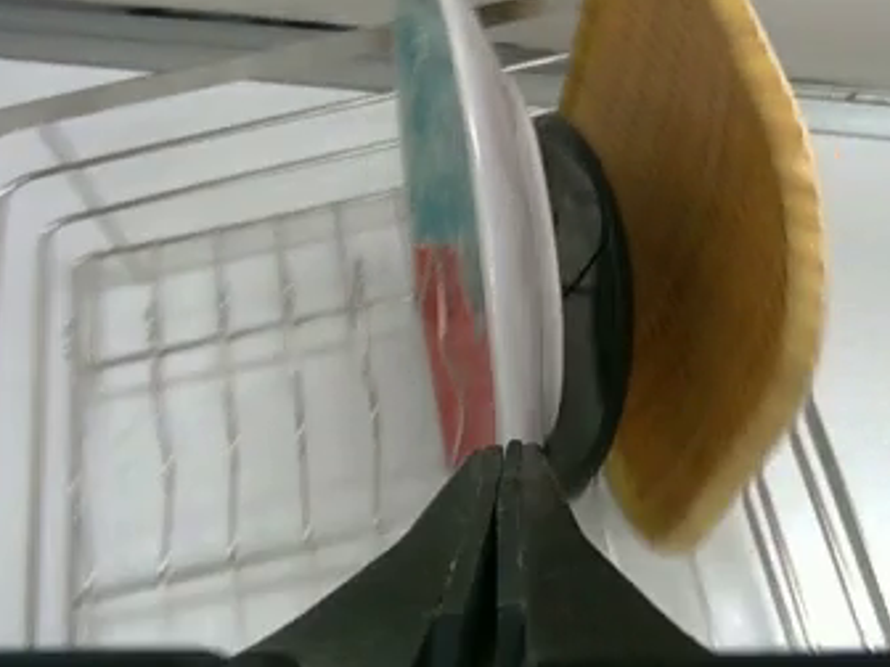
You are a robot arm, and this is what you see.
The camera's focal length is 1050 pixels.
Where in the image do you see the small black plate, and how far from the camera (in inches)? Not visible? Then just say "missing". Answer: column 592, row 316, 13.3 inches
